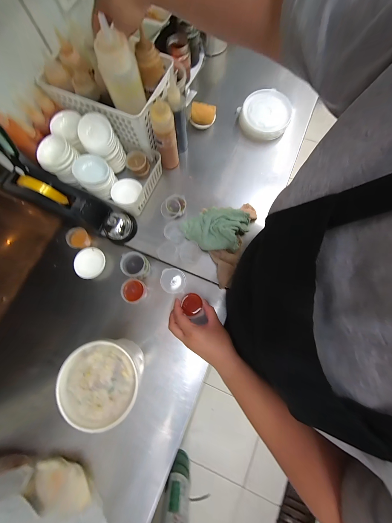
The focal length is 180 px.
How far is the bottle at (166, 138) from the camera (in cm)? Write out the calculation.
Opposite edges: (159, 99), (169, 170)
Real size ≈ 17.0 cm
Apparent size = √((169 - 159)² + (170 - 99)²) = 72 px
Distance from the camera = focal length · real size / apparent size = 180 · 17.0 / 72 = 42.5 cm
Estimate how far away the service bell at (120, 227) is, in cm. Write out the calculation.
Opposite edges: (104, 220), (135, 235)
Real size ≈ 8.5 cm
Apparent size = √((135 - 104)² + (235 - 220)²) = 34 px
Distance from the camera = focal length · real size / apparent size = 180 · 8.5 / 34 = 45.0 cm
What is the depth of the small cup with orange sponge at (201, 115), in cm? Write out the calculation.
Opposite edges: (203, 102), (203, 130)
Real size ≈ 7.5 cm
Apparent size = 130 - 102 = 28 px
Distance from the camera = focal length · real size / apparent size = 180 · 7.5 / 28 = 48.2 cm
